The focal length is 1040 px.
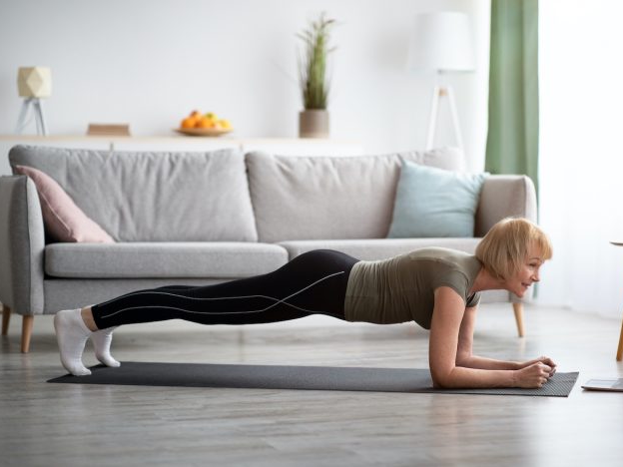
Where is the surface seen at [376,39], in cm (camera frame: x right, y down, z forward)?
(44, -130, 694)

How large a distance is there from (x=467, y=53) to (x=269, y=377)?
3.50 meters

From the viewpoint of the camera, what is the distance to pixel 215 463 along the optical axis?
2430mm

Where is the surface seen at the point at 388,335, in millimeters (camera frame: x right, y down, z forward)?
(355, 469, 4757)

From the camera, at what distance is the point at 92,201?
4.88m

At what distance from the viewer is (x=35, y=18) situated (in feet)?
21.0

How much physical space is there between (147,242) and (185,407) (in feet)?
5.24

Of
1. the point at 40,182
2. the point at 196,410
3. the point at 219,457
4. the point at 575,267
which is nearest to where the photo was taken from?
the point at 219,457

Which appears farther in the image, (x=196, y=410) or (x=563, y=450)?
(x=196, y=410)

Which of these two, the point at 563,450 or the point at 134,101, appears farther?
the point at 134,101

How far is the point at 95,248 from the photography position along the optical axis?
429cm

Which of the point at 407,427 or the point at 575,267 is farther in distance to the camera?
the point at 575,267

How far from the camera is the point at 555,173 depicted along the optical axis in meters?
5.93

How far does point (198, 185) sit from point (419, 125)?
244cm

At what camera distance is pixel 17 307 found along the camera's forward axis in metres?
4.22

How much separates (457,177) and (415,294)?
79.1 inches

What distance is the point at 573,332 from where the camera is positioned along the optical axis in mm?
4841

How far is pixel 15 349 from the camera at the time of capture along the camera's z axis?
4.28m

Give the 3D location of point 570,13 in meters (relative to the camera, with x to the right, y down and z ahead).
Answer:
(1.43, -1.22, 5.74)

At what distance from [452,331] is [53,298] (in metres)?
1.85

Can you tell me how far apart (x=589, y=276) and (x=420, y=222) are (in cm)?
119

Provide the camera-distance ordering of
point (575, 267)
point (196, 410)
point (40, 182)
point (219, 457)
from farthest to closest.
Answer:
1. point (575, 267)
2. point (40, 182)
3. point (196, 410)
4. point (219, 457)

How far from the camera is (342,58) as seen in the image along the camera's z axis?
272 inches
